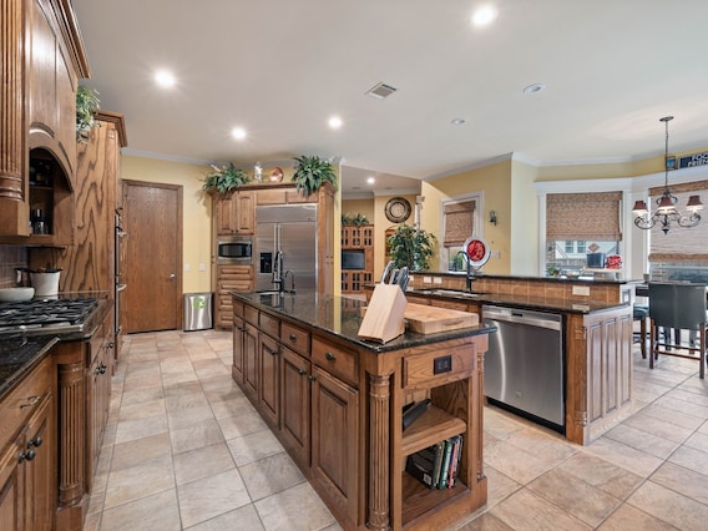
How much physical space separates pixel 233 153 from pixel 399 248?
3605mm

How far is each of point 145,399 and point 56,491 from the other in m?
1.56

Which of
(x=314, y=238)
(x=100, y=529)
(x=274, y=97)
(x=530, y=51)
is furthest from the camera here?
(x=314, y=238)

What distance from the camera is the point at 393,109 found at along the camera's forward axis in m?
3.86

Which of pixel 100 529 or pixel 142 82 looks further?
pixel 142 82

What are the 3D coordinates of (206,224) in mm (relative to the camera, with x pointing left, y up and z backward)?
(2534, 694, -5616)

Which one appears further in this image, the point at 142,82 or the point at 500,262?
the point at 500,262

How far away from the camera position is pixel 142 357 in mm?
3989

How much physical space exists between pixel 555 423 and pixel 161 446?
269cm

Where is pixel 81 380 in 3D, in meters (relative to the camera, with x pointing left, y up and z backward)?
(1.24, -0.52, -1.46)

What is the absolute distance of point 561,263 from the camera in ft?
19.9

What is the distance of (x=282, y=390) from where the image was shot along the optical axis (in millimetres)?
2074

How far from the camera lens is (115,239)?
10.5ft

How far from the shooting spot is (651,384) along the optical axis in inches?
137

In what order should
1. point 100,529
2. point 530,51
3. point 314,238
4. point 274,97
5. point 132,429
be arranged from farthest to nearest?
point 314,238 → point 274,97 → point 530,51 → point 132,429 → point 100,529

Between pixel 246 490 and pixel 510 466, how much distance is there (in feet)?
4.99

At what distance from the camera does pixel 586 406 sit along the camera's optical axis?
2334 millimetres

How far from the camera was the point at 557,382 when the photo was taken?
7.93 feet

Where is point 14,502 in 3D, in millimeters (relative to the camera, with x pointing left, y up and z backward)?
(1019, -711, -955)

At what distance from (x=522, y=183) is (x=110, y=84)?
581 cm

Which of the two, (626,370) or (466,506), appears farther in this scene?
(626,370)

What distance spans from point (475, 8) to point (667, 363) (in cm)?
450

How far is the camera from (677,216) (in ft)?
16.8
